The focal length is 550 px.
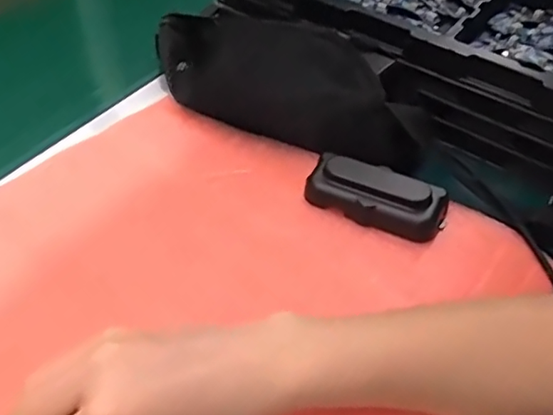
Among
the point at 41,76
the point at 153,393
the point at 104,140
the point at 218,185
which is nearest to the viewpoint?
the point at 153,393

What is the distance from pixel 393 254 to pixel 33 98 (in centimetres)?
91.7

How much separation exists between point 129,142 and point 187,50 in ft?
0.341

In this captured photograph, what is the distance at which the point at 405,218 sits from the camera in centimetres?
40.5

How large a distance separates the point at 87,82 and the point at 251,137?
762mm

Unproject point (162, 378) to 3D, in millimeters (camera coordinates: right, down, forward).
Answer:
(-50, 75, 239)

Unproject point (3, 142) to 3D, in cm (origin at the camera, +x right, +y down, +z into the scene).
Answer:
(-53.9, -12.9, 108.4)

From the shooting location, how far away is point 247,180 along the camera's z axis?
446mm

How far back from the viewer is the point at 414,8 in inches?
21.94

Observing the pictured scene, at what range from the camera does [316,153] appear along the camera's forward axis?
470 millimetres

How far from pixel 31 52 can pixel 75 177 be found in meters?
0.693

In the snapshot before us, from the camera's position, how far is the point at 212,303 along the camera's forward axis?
0.381 metres

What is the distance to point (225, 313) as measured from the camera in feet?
1.235

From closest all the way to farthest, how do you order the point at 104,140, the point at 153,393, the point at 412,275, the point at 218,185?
the point at 153,393
the point at 412,275
the point at 218,185
the point at 104,140

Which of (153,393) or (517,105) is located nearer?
(153,393)

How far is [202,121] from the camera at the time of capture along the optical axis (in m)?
0.505

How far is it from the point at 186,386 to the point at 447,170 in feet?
0.926

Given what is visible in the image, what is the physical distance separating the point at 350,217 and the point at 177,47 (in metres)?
0.237

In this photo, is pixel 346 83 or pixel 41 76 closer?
pixel 346 83

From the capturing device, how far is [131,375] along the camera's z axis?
0.768ft

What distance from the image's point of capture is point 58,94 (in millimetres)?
1106

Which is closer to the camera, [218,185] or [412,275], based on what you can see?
[412,275]

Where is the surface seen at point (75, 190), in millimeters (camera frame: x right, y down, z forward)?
(-161, -14, 440)
